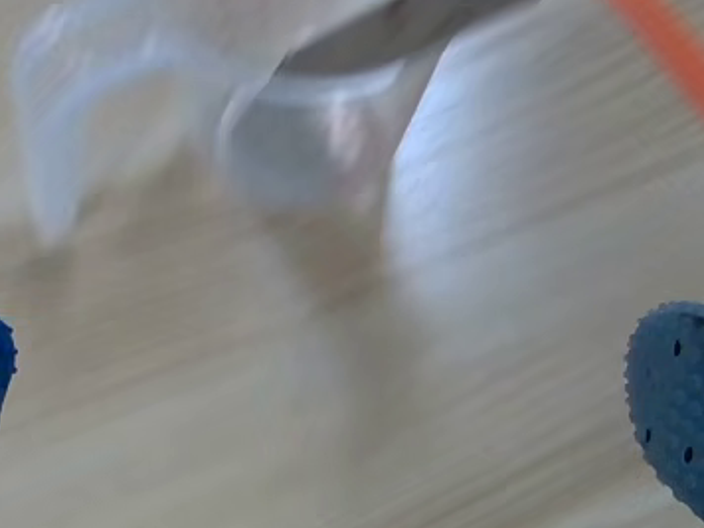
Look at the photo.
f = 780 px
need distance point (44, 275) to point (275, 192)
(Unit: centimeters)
8.4
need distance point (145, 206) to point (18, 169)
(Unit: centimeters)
4.8
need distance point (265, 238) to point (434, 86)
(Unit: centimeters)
8.7
